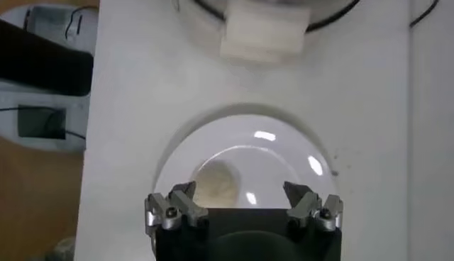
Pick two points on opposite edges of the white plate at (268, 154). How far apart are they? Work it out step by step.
Actual span: about 26.7 cm
Edges: (167, 159), (325, 162)
Span in the image = sqrt((325 - 167)^2 + (162 - 159)^2) = 158 px
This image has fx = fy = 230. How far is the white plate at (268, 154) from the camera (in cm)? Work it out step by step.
Distance = focal length * actual span / span in the image = 230 * 26.7 / 158 = 38.9 cm
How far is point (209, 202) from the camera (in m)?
0.392
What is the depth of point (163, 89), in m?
0.405
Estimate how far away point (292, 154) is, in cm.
40.1
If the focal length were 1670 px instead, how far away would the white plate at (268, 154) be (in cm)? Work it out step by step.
Distance = focal length * actual span / span in the image = 1670 * 26.7 / 158 = 282.2 cm
